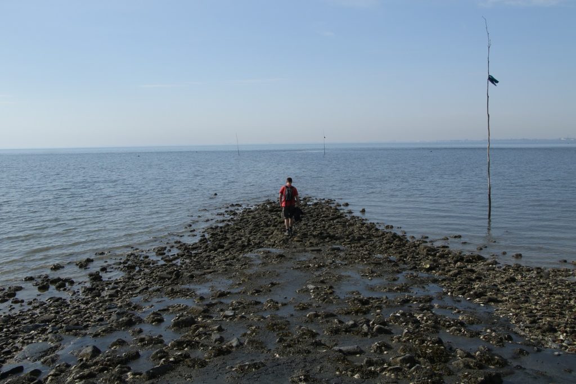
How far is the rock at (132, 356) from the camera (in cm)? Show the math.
Edges: (123, 357), (140, 353)
Physical size ~ 35.3 cm
Apparent size = sqrt((140 - 123)**2 + (357 - 353)**2) = 17 px
Focal length ~ 430 px
Distance = focal length * physical size / apparent size = 430 * 35.3 / 17 = 892.9 cm
